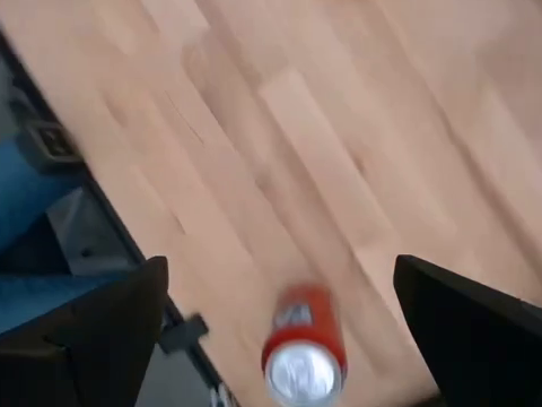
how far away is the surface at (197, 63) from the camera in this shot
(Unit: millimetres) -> Approximately 370 mm
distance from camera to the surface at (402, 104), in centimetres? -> Approximately 35.1 cm
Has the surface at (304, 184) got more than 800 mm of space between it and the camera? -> No
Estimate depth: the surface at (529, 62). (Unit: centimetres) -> Approximately 33.6 cm
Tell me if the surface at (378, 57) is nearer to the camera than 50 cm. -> Yes
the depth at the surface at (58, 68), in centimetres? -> Approximately 38.7 cm
